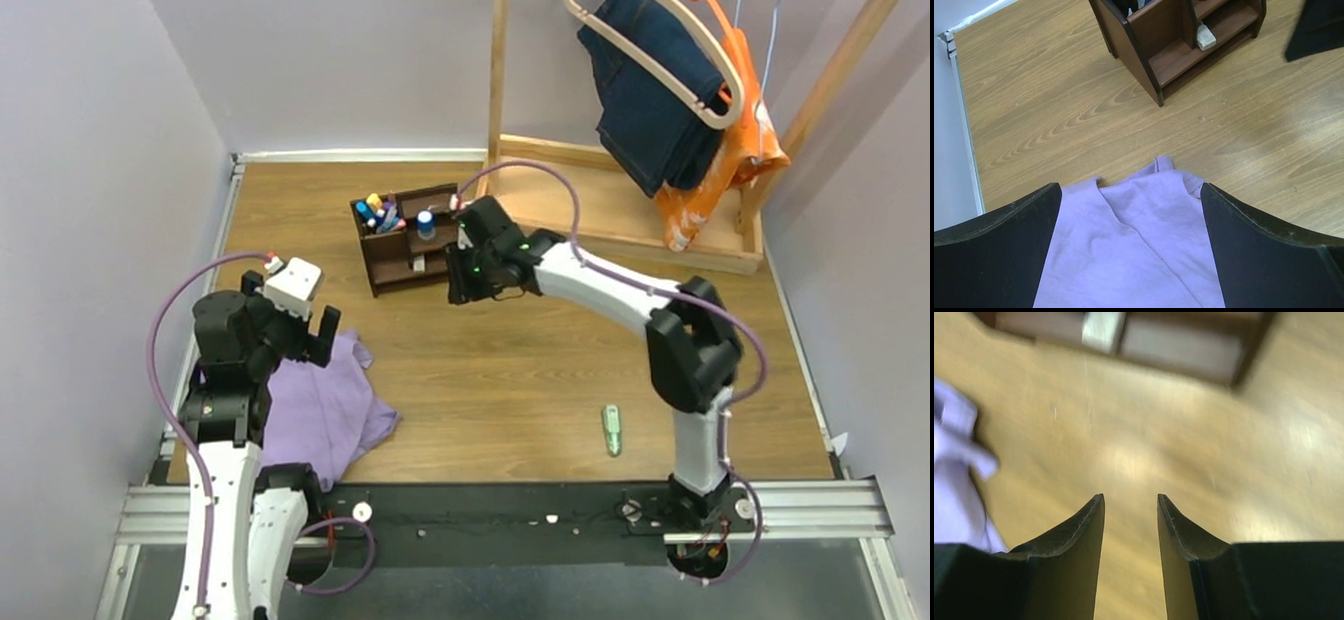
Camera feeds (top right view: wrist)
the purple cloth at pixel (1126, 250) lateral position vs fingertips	left 1.2cm
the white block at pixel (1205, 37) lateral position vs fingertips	right 9.3cm
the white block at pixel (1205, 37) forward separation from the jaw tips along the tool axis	25.3cm
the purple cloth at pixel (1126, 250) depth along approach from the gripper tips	3.2cm
